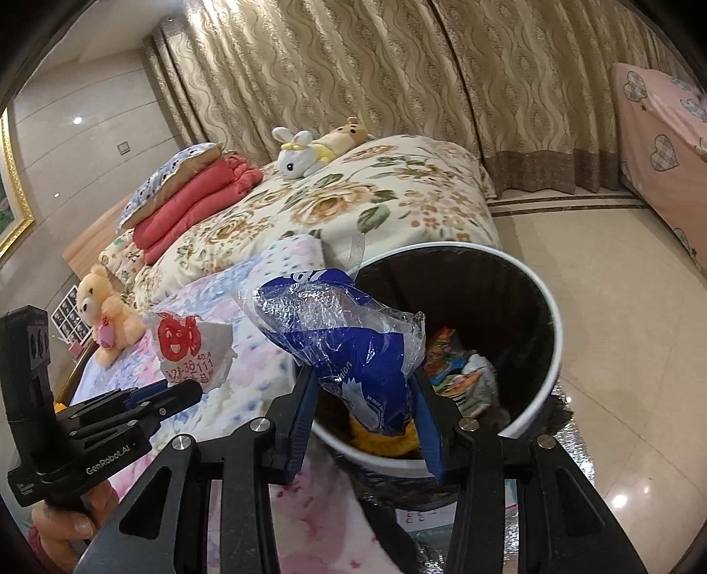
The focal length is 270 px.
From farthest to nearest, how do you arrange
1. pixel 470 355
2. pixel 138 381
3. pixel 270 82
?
pixel 270 82 > pixel 138 381 > pixel 470 355

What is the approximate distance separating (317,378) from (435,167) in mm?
642

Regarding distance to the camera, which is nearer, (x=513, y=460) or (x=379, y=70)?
(x=513, y=460)

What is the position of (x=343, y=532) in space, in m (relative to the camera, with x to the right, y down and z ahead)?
(-0.013, 0.180, 0.157)

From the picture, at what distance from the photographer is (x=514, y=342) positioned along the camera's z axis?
0.21 metres

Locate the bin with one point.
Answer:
(553,353)

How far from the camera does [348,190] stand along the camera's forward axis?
0.50 m

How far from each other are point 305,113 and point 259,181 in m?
0.58

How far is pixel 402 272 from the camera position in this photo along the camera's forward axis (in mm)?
267

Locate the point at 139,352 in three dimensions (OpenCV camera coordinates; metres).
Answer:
(-0.444, 0.100, 0.412)

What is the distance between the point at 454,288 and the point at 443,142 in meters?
0.92

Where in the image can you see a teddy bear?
(106, 314)

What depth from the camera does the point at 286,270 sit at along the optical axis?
1.293 ft

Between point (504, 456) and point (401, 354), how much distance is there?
0.06 metres

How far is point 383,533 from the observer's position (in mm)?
192

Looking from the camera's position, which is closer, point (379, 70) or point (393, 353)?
point (393, 353)

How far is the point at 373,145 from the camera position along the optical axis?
73.6 cm

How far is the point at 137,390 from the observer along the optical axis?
0.490 feet

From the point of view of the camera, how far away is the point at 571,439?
0.965 ft
